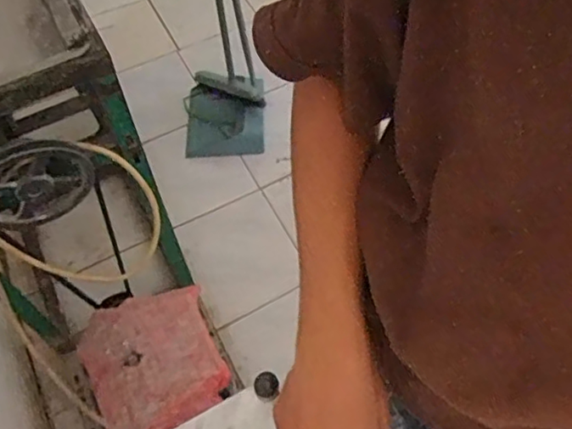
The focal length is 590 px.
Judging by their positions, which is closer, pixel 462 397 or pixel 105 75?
pixel 462 397

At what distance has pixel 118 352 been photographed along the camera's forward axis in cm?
114.0

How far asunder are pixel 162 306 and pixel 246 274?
339mm

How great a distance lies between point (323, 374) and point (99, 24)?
177.2 cm

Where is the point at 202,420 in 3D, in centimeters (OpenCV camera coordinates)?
(-8.0, 19.7, 58.9)

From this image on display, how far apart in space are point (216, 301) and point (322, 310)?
1082mm

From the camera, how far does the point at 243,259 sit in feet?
5.068

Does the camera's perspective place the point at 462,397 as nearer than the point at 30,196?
Yes

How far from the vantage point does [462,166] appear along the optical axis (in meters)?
0.338

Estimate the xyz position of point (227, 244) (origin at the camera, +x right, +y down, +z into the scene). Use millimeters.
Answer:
(-152, 75, 1554)

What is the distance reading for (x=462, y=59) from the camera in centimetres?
30.0

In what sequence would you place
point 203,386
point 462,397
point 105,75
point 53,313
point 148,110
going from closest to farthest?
point 462,397 → point 105,75 → point 203,386 → point 53,313 → point 148,110

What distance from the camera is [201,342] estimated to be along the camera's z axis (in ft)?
3.959

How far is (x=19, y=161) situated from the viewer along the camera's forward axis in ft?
2.557

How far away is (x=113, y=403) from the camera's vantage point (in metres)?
1.088

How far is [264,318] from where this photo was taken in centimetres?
145.5

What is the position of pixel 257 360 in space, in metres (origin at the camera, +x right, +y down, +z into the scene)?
(-0.067, 0.338, 1.421)

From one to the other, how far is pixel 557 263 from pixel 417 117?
11.0cm

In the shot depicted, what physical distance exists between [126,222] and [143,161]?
59.5 cm

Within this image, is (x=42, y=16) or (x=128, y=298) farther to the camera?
(x=128, y=298)

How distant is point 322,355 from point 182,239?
3.780 feet

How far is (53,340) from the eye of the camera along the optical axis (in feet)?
4.194

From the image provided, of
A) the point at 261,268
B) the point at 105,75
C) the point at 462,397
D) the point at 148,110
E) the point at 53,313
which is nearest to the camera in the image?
the point at 462,397
